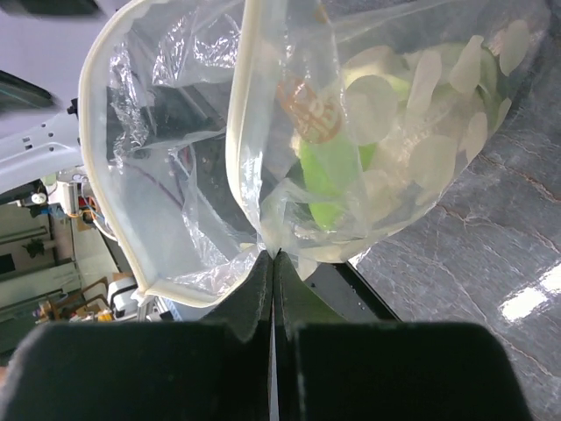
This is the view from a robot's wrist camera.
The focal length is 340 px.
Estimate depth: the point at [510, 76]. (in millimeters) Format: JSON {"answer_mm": 213}
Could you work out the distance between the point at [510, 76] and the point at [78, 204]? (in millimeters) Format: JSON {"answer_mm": 1507}
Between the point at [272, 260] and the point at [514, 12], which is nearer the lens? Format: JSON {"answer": "point at [272, 260]"}
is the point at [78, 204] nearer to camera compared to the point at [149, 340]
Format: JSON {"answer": false}
